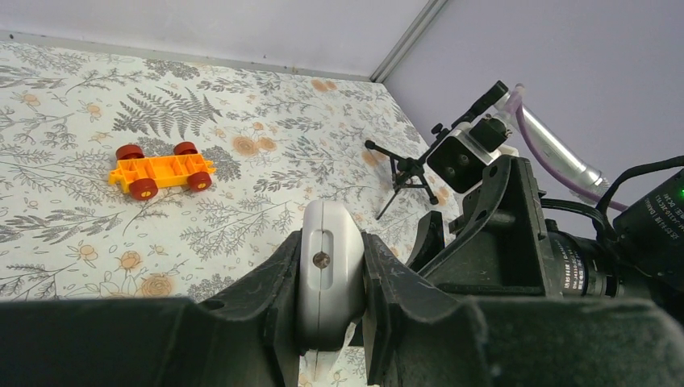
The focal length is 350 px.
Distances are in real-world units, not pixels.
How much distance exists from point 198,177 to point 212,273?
4.60 inches

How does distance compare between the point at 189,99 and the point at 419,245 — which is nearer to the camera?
the point at 419,245

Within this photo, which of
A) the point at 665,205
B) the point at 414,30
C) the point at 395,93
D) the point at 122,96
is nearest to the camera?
the point at 665,205

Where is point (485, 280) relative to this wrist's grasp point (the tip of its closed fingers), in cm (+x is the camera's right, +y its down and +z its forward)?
(7.3, 2.3, 2.3)

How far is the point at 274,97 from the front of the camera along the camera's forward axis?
639mm

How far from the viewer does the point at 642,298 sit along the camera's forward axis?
0.208 metres

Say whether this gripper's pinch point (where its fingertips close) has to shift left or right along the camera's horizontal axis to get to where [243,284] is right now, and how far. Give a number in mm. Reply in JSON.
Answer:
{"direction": "left", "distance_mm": 24}

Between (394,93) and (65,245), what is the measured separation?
31.69 inches

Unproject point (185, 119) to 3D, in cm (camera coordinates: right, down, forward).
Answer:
(-22.6, -11.1, 49.4)

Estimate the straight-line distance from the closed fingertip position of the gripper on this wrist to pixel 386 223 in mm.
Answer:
464

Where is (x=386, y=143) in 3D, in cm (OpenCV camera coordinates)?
(9.5, -11.9, 76.5)

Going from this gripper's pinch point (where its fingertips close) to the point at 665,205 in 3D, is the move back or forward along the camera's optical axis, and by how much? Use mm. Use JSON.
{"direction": "forward", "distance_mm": 38}

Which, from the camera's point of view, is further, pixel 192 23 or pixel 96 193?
pixel 192 23

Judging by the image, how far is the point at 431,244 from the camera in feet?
0.810

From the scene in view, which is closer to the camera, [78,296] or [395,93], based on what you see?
[78,296]

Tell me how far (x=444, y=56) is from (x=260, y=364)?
35.17 inches

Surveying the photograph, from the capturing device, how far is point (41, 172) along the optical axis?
35.1 cm

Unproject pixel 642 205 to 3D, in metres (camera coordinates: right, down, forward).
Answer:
(0.175, 0.005, 0.200)

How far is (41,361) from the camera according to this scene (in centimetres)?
3.0

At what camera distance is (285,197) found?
51.3 cm

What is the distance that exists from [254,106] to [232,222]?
0.242m

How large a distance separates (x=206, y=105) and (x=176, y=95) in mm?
43

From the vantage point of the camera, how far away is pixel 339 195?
0.583 metres

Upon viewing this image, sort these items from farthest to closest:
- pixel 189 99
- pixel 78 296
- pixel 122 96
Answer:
pixel 189 99, pixel 122 96, pixel 78 296

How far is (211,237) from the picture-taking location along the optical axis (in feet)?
1.354

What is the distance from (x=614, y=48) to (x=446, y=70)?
32.5 cm

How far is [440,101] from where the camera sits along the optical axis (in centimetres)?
85.8
